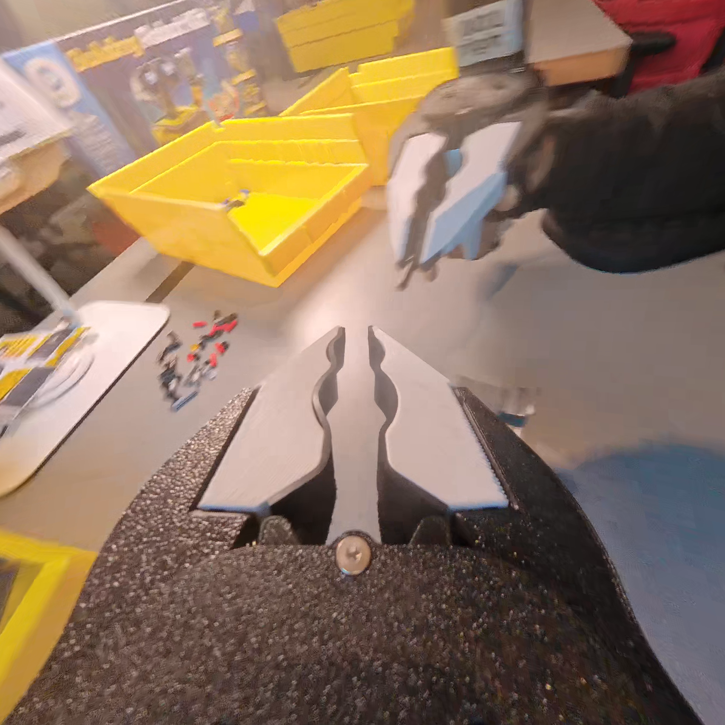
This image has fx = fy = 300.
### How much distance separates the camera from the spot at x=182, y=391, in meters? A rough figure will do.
0.28 meters

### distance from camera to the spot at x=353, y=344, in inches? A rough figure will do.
11 inches

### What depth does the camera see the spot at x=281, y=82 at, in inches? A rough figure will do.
30 inches

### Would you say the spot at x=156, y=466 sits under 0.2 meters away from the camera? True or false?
False

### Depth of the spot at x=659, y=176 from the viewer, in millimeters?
226 millimeters

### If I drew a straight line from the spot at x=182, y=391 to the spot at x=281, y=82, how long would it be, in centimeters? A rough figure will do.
88 centimeters

